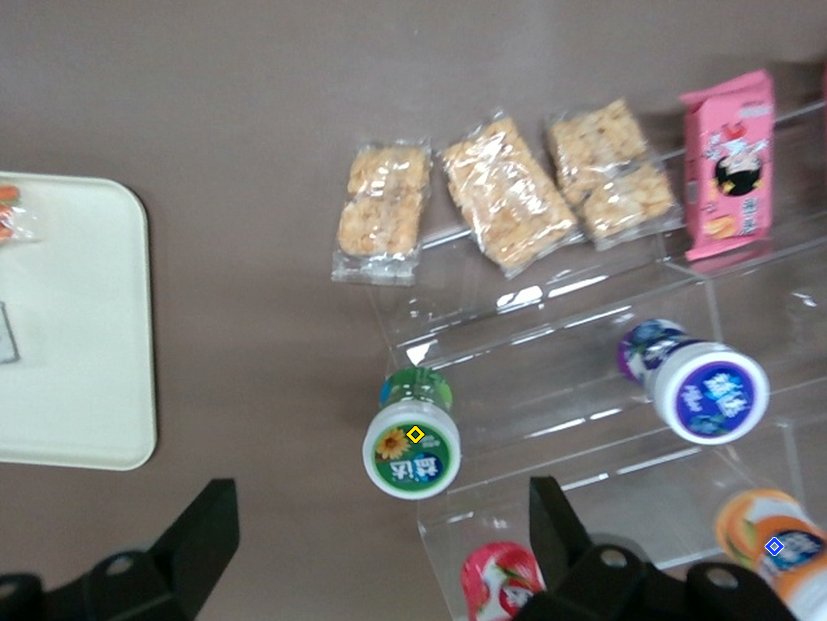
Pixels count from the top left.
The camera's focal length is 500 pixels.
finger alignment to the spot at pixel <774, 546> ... right 19.7 centimetres and down 8.4 centimetres
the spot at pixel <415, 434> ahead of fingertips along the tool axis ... 11.8 centimetres
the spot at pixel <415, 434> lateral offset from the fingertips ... right 0.7 centimetres
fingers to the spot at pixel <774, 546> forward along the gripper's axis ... 9.7 centimetres
